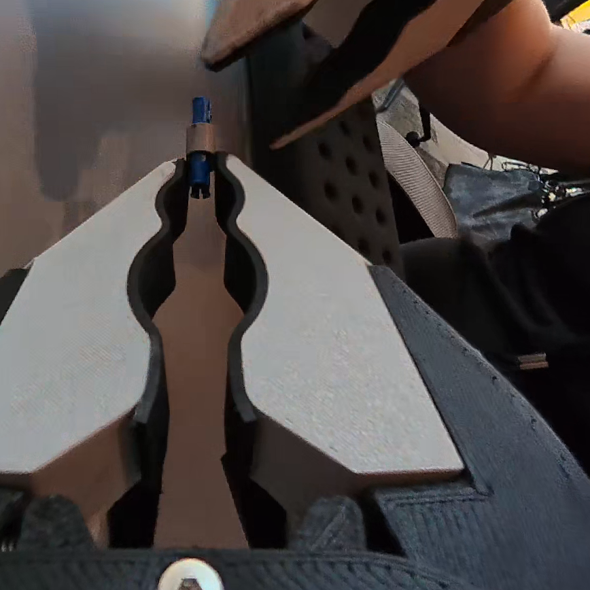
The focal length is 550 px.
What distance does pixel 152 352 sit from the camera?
7.9 centimetres

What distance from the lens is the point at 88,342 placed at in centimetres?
7.9

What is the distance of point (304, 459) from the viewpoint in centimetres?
7.1

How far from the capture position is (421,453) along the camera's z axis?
7.3 centimetres

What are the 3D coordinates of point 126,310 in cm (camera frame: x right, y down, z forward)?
(-2.7, 0.2, 8.5)

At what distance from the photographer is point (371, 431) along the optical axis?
74 millimetres

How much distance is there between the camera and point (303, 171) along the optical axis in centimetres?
23.3

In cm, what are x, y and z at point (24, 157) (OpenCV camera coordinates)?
(-8.0, -4.1, 14.5)

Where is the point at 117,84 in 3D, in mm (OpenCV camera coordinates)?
(-64, -76, 180)

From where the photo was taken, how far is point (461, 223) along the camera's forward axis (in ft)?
6.614

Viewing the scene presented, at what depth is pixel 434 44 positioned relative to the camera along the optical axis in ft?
0.534

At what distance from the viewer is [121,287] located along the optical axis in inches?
3.49
